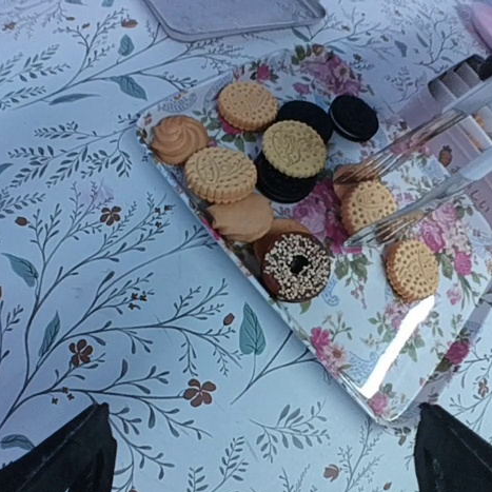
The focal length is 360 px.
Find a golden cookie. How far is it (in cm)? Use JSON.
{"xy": [220, 174], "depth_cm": 22.6}
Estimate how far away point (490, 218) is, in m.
0.288
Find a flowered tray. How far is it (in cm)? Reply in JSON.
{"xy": [394, 352], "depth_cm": 24.2}
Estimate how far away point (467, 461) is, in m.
0.063
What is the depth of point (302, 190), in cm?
24.8
